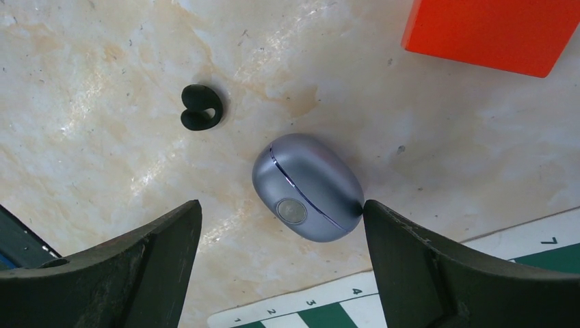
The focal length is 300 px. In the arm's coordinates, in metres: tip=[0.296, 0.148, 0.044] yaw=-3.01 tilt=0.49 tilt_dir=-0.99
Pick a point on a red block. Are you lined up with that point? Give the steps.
Red block: pixel (502, 34)
Going straight down, the gripper lands at: (282, 206)
Gap right in the picture ≈ 0.077 m
Gap up in the picture ≈ 0.081 m
Picture right, in the arm's axes = (cos(yaw), sin(yaw)) = (cos(-3.01), sin(-3.01)) = (-0.991, -0.131)
Picture up, in the arm's axes = (-sin(yaw), cos(yaw)) = (0.131, -0.991)
Move = gap right · picture right + gap up · picture up = 0.077 · (-0.991, -0.131) + 0.081 · (0.131, -0.991) = (-0.066, -0.090) m
New position = tip + move = (0.296, 0.148) + (-0.066, -0.090) = (0.230, 0.058) m
Distance to move = √((-0.066)² + (-0.090)²) = 0.112 m
Lined up (within 0.02 m)? 0.112 ≥ 0.02, so no
